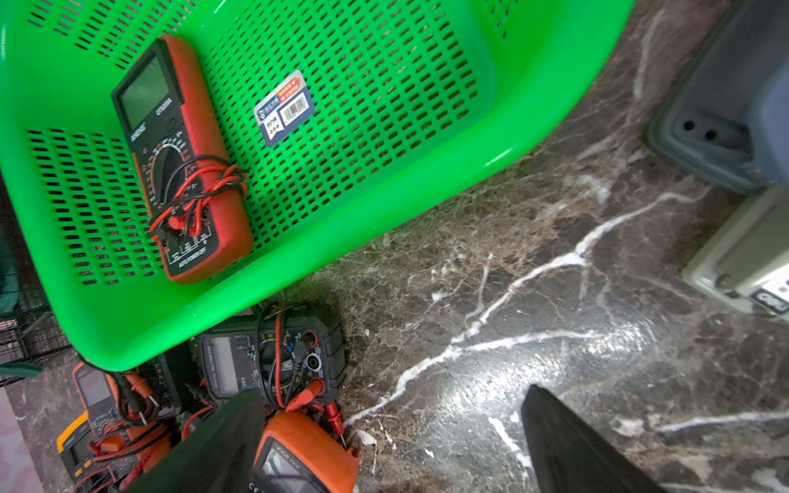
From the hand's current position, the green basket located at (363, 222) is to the left.
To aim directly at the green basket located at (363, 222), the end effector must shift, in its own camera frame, up.
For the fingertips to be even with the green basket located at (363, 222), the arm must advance 39 millimeters.
